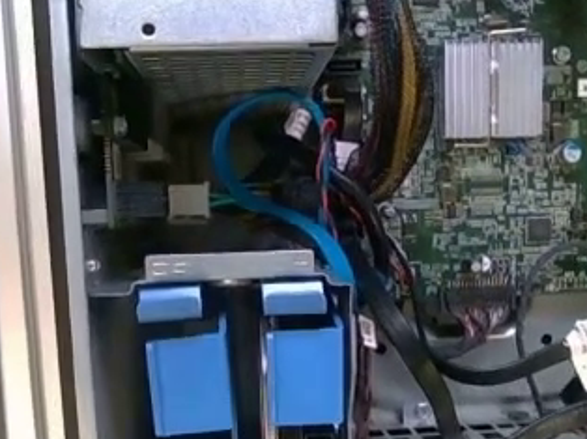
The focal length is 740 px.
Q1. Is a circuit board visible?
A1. Yes, a green circuit board is on the right side.

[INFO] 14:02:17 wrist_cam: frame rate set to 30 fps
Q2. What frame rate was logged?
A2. 30 fps

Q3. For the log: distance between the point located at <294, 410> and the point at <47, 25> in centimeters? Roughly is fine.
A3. 11

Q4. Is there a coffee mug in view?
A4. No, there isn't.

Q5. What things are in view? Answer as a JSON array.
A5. ["green circuit board", "silver finned heatsink", "blue flat cable", "black cables", "bundle of yellow and black wires", "blue plastic pieces", "perforated metal box", "metal case"]

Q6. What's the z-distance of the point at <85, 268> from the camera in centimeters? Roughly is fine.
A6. 18

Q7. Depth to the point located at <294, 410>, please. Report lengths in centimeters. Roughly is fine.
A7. 19

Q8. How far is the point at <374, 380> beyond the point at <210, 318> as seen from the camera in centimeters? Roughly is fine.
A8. 15

